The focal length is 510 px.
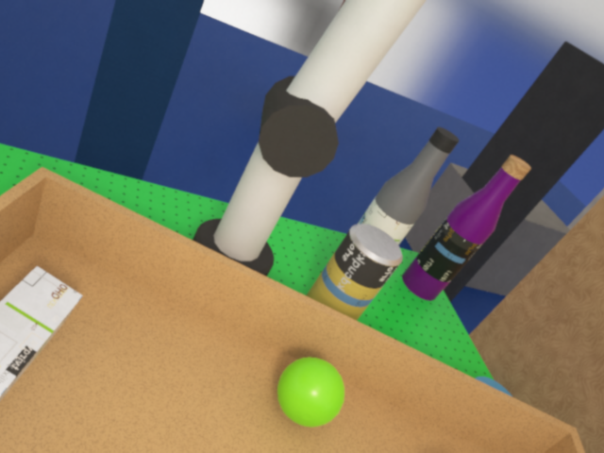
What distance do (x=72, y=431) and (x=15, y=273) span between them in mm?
165

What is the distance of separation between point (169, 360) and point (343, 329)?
0.17 meters

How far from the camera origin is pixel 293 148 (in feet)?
1.56

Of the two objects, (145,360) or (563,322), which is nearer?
(145,360)

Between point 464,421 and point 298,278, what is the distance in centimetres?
24.9

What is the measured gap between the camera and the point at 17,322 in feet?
1.22

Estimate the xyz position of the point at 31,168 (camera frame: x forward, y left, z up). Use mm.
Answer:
(580, 313, 67)

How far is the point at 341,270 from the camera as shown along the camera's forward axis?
556mm

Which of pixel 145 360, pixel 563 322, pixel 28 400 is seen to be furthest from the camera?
pixel 563 322

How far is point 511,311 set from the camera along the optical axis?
98.6cm

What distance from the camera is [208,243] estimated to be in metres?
0.57

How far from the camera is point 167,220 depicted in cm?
62.0

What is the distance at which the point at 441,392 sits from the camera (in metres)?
0.53

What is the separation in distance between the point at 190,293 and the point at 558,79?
2222 millimetres

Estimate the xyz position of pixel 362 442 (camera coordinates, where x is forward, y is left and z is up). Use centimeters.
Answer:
(49.3, -5.8, -20.8)

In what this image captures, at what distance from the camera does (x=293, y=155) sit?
480mm
